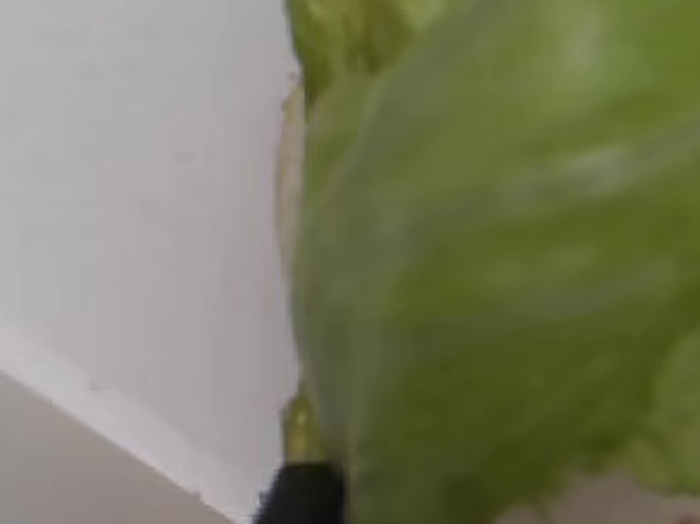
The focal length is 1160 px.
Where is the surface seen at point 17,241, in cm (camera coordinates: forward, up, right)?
(19.3, 0.3, -5.5)

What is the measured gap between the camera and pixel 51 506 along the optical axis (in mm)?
187

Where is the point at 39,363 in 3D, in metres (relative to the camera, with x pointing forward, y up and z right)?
(0.198, -0.017, -0.053)

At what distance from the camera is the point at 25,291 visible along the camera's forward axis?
0.20 metres

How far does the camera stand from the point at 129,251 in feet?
0.62

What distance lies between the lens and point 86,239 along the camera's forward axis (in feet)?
0.62

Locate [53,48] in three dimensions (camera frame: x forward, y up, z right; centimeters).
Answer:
(18.2, 3.3, -4.6)

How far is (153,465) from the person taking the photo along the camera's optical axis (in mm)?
198

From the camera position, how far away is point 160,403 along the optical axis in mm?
195

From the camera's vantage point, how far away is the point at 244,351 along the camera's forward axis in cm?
18.8

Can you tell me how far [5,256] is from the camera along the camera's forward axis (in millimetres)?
194

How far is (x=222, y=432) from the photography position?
19.3 cm
